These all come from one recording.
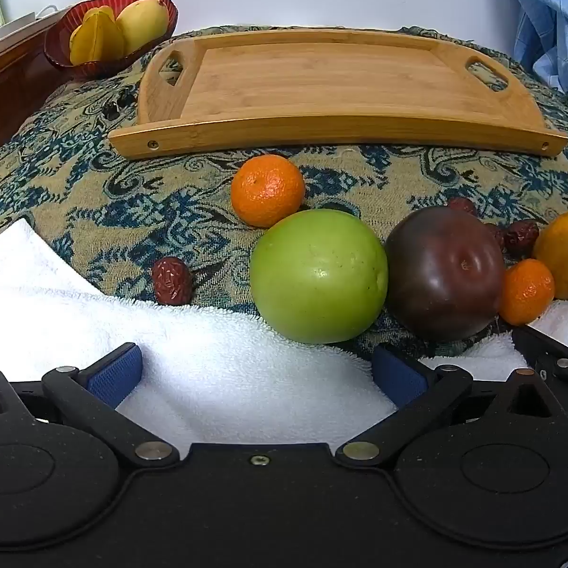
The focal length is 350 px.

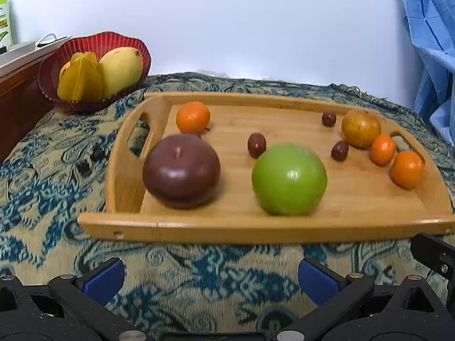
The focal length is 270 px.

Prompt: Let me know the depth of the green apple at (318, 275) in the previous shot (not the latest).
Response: 13.0 centimetres.

